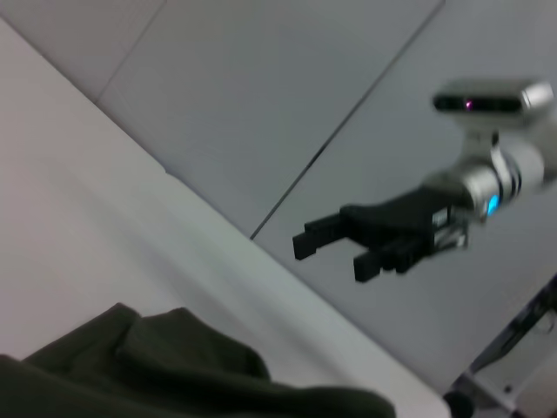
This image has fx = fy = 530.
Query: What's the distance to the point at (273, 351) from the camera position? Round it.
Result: about 56 centimeters
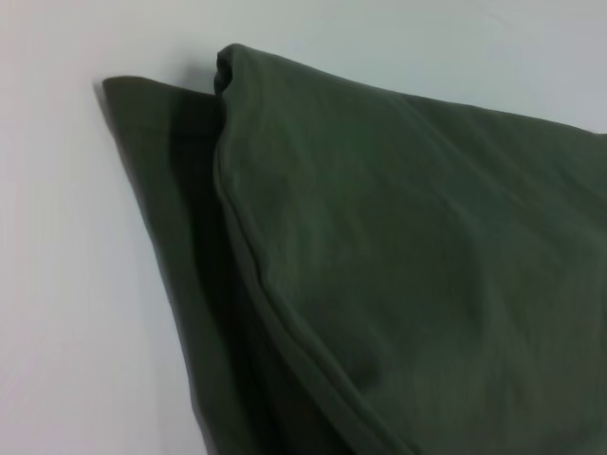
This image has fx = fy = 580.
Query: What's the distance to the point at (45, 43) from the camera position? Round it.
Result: about 20 centimeters
